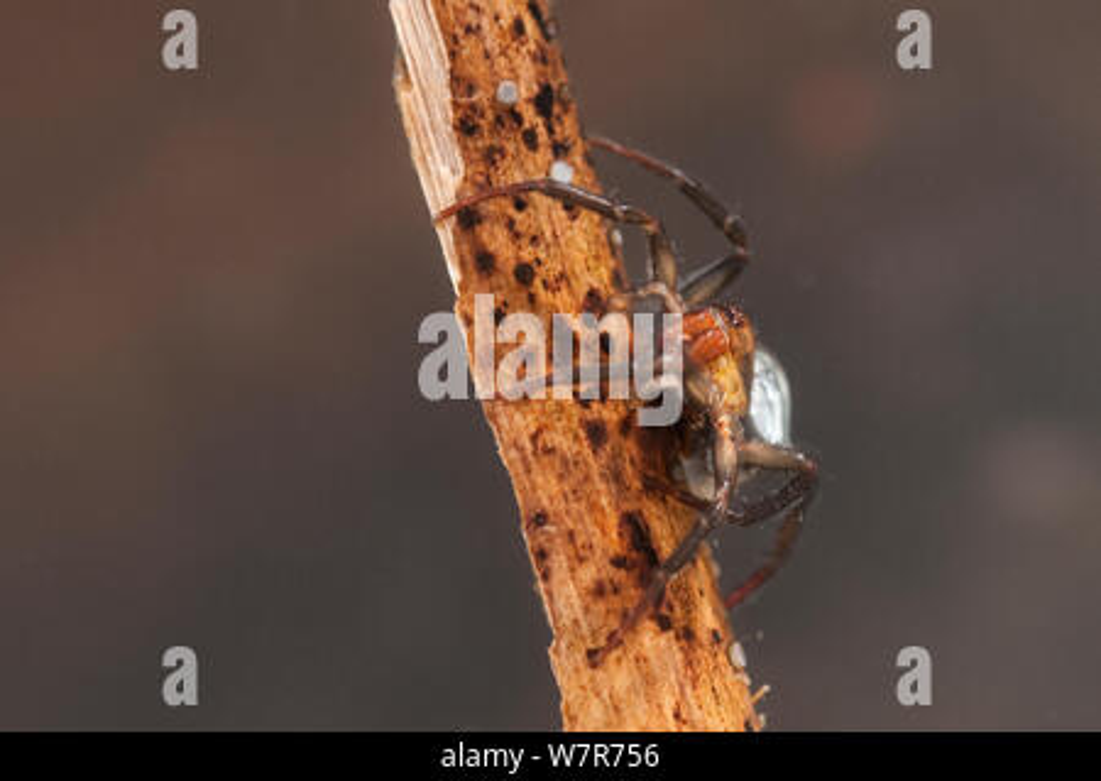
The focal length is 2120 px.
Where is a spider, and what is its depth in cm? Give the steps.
Position in the image: (713, 388)
Edges: (630, 148), (762, 583)
Span in the image = sqrt((762 - 630)**2 + (583 - 148)**2) = 455 px
Real span ~ 1.9 cm
Distance from the camera = focal length * real span / span in the image = 2120 * 1.9 / 455 = 8.9 cm
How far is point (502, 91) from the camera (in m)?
0.082
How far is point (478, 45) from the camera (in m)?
0.083
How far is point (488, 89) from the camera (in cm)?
8.2
